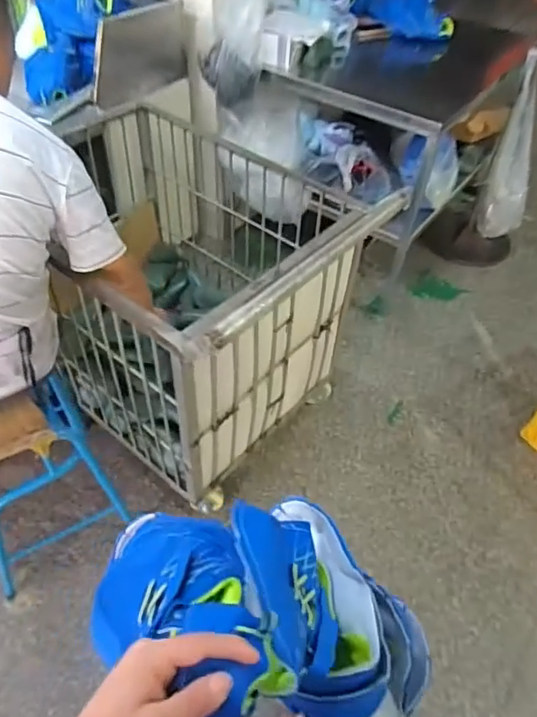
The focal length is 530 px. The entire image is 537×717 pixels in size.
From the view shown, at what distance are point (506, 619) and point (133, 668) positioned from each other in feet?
4.322

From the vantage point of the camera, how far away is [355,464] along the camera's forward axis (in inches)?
64.56

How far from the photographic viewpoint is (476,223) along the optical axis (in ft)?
7.668

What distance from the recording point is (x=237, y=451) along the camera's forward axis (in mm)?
1372

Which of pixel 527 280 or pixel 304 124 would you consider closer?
pixel 304 124

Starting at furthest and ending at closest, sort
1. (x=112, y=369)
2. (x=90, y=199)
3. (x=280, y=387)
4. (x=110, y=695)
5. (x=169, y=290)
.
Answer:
(x=169, y=290)
(x=280, y=387)
(x=112, y=369)
(x=90, y=199)
(x=110, y=695)

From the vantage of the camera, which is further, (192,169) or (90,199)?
(192,169)

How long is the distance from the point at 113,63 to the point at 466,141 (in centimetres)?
140.1

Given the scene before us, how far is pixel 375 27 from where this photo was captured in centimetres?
204.2

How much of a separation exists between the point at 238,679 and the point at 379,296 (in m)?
1.963

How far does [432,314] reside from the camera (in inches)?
83.67

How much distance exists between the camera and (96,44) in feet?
5.012

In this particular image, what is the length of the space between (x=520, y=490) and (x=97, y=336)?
130.6cm

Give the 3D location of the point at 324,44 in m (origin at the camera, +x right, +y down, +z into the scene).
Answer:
(0.187, -1.040, 1.746)

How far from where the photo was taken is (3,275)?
2.756ft

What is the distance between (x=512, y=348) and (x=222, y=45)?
1480mm

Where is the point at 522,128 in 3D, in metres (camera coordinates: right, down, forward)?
(0.976, -0.884, 2.031)

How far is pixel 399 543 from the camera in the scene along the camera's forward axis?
144.6 centimetres

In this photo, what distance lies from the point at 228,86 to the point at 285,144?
0.892ft

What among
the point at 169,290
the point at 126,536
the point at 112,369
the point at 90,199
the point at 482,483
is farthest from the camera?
the point at 169,290

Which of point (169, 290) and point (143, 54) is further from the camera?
point (143, 54)

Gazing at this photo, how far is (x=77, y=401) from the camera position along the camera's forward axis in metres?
1.471

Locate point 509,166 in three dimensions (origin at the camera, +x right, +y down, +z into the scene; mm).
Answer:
(944, -752, 2063)
